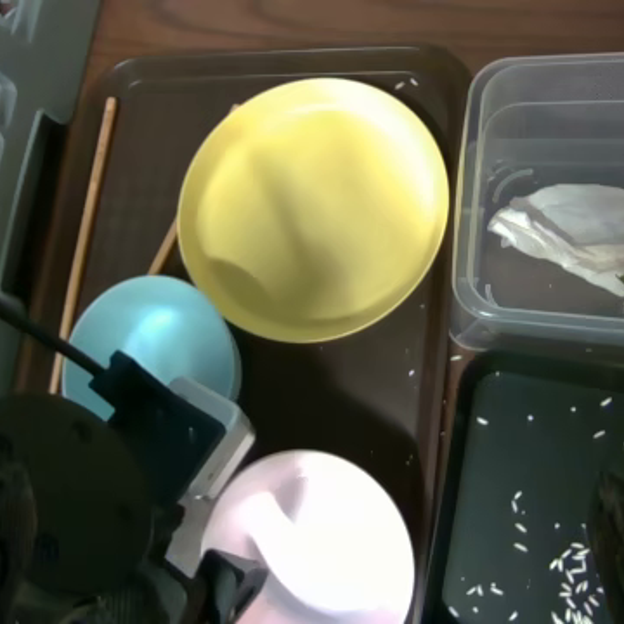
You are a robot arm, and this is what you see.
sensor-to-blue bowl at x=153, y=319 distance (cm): 37.6
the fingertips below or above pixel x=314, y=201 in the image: below
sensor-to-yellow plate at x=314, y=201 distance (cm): 39.1
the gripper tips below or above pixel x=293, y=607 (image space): above
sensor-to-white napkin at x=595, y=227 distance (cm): 32.4
